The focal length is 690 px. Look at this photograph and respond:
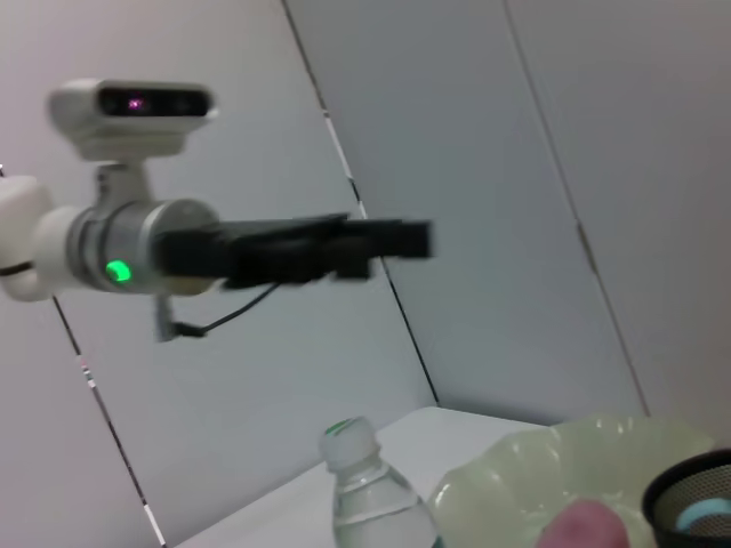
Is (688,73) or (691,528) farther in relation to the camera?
(688,73)

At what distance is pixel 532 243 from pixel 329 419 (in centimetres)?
40.6

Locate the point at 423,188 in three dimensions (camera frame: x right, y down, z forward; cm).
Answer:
(5.9, -10.2, 81.2)

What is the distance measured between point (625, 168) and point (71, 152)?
0.625 m

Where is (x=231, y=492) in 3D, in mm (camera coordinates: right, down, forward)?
(-180, 275, 881)

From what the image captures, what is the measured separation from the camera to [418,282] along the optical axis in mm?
911

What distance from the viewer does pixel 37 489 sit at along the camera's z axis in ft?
2.596

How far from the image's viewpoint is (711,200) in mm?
488

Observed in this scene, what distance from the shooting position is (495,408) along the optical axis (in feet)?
2.826

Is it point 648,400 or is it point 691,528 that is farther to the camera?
point 648,400

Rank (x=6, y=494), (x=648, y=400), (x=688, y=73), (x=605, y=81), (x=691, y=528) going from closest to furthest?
(x=691, y=528), (x=688, y=73), (x=605, y=81), (x=648, y=400), (x=6, y=494)

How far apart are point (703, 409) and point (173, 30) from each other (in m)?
0.741

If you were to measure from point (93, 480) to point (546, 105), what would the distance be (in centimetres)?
65.2

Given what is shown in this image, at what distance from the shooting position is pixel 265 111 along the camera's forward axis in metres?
0.922

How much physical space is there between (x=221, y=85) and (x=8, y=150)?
0.866 feet

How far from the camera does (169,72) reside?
0.878 meters

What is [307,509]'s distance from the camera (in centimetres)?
78.2

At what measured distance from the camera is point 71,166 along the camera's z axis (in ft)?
2.706

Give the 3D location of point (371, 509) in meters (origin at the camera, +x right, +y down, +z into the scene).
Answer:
(-0.001, 0.130, 0.386)

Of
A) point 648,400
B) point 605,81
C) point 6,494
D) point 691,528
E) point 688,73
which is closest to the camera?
point 691,528

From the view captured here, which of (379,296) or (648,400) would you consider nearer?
(648,400)

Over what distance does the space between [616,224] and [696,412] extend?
169 mm

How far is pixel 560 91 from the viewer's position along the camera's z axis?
57.0cm
